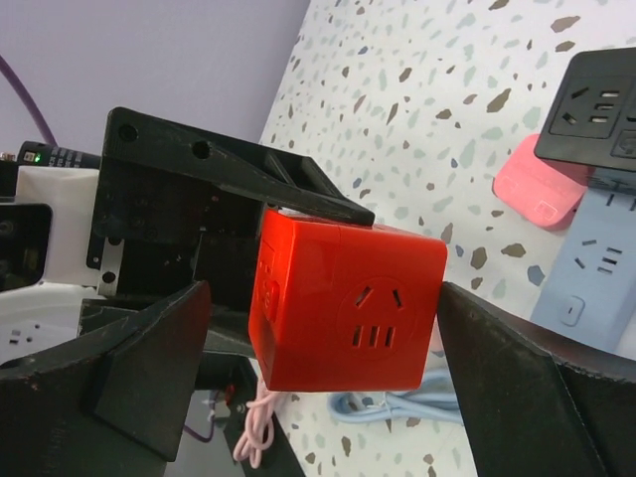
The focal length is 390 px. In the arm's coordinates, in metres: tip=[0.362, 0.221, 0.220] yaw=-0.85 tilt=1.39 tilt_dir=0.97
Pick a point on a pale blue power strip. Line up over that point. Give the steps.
Pale blue power strip: pixel (586, 303)
Where the gripper would land: (567, 339)
Gap right in the image ≈ 0.027 m
Gap up in the image ≈ 0.015 m
Image right, in the arm's axes = (cos(yaw), sin(yaw)) = (cos(-0.85), sin(-0.85)) = (0.660, -0.751)
Image up, in the arm's axes = (-sin(yaw), cos(yaw)) = (0.751, 0.660)
Move = gap right × image right + gap up × image up = 0.027 × (0.660, -0.751) + 0.015 × (0.751, 0.660) = (0.029, -0.010) m
Target = tip + move = (0.362, 0.221) + (0.029, -0.010) = (0.391, 0.211) m
Length of the move = √(0.029² + (-0.010)²) = 0.031 m
Lined up to begin with (within 0.02 m)? 0.031 ≥ 0.02, so no
